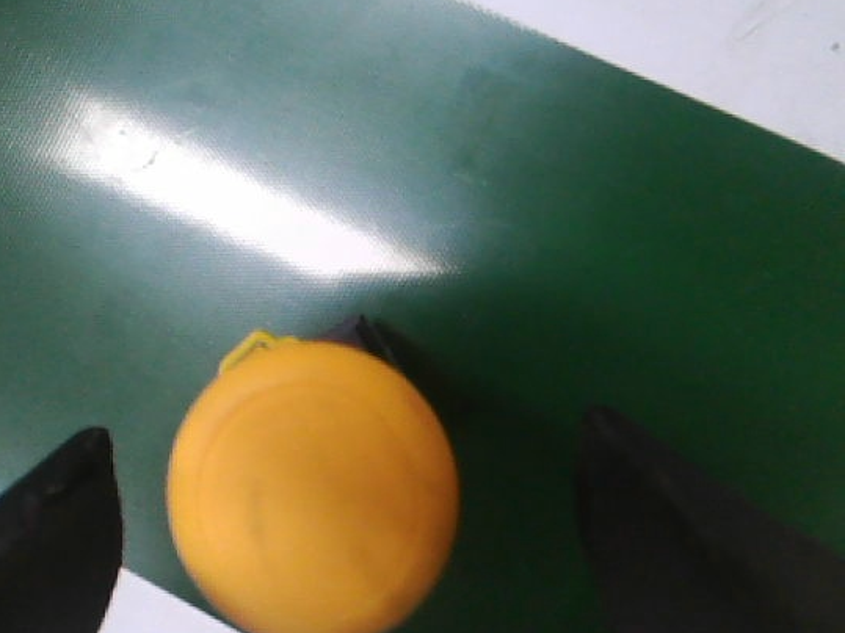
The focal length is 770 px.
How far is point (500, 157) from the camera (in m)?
0.170
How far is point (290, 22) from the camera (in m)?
0.176
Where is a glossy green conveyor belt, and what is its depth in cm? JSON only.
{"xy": [112, 115], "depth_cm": 17.8}
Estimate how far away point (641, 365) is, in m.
0.165
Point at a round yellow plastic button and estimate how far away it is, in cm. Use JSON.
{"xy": [314, 494], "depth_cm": 9.4}
